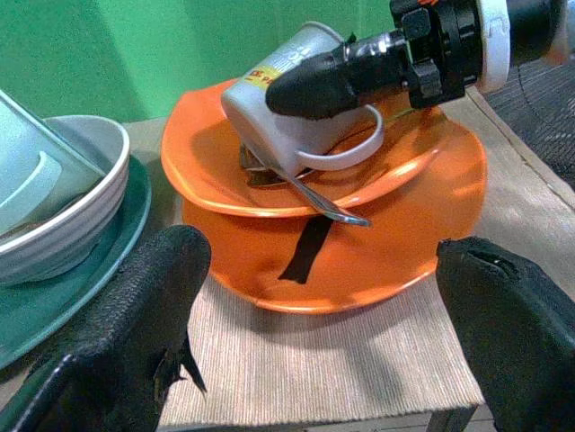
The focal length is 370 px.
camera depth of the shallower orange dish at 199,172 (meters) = 0.229
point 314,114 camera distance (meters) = 0.203
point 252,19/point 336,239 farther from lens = point 252,19
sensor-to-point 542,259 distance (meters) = 0.205
